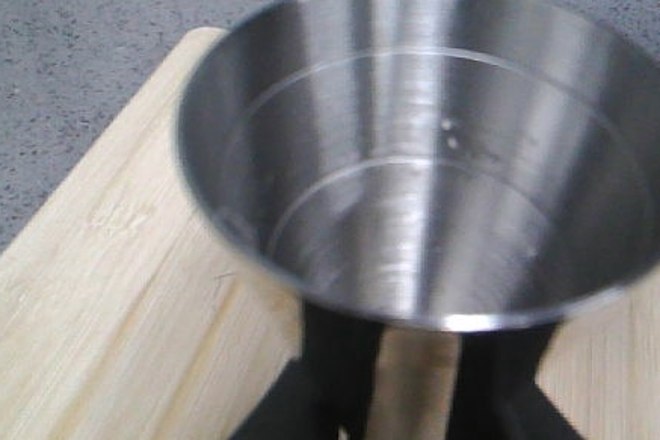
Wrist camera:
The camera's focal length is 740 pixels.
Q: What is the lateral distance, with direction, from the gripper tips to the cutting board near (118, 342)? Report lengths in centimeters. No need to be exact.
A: It comes to 8 centimeters to the left.
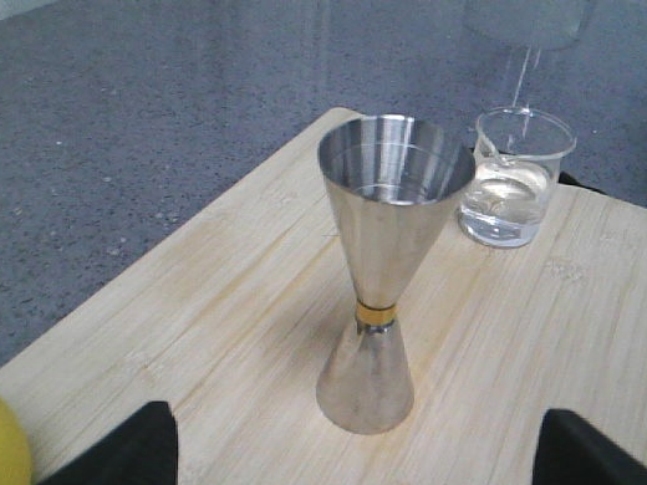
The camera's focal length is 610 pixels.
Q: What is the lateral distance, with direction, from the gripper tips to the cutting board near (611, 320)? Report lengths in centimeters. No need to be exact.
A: It comes to 12 centimeters to the right.
